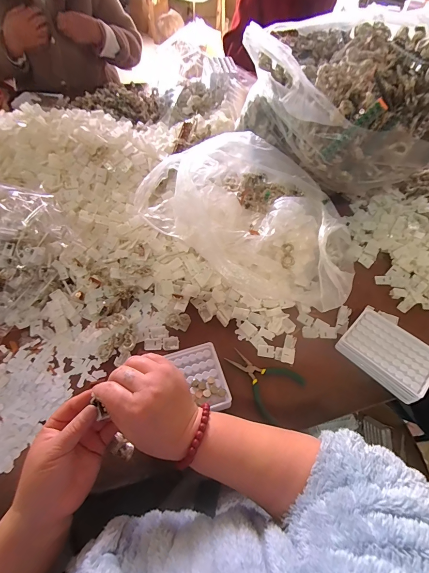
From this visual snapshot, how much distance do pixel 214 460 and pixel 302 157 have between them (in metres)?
0.538

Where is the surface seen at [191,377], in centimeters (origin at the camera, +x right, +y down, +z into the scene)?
(-3.4, 13.6, 42.3)

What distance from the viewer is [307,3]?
1.225 m

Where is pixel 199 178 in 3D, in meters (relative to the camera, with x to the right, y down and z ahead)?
(-0.027, -0.187, 0.495)

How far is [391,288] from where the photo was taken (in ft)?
1.879

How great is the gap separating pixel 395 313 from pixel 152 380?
1.593ft

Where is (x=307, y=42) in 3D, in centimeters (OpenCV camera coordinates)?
(20.0, -52.3, 61.1)

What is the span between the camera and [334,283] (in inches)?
19.14

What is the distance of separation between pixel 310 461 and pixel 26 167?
27.37 inches

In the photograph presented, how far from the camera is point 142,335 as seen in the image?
1.595ft

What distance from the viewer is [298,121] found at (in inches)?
20.43

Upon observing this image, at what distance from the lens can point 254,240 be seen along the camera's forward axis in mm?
492

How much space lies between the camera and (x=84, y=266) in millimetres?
522

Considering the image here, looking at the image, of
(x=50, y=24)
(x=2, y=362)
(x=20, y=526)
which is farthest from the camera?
(x=50, y=24)

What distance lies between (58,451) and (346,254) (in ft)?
1.944

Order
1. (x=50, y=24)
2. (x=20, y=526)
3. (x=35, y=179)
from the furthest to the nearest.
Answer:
1. (x=50, y=24)
2. (x=35, y=179)
3. (x=20, y=526)

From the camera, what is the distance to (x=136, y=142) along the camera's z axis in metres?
0.660

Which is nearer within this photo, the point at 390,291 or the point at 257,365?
the point at 257,365

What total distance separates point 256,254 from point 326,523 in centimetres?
37.0

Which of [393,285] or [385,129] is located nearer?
[385,129]

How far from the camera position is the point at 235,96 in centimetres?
83.3

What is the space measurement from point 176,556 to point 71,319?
373 mm

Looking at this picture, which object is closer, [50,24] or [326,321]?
[326,321]
